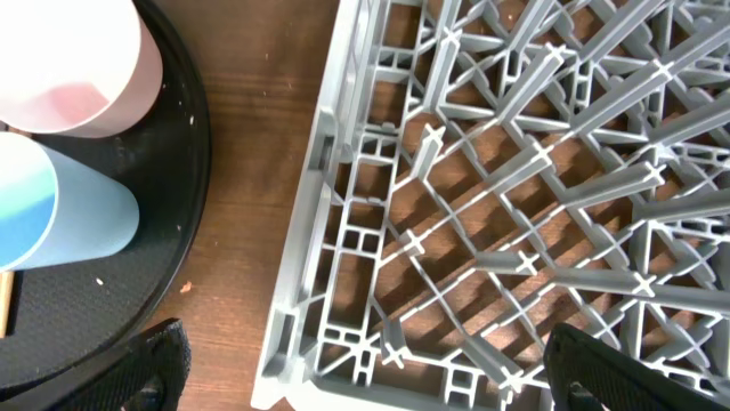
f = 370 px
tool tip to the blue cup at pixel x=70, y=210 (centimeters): 20
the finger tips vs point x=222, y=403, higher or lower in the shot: higher
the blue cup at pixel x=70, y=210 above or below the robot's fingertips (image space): above
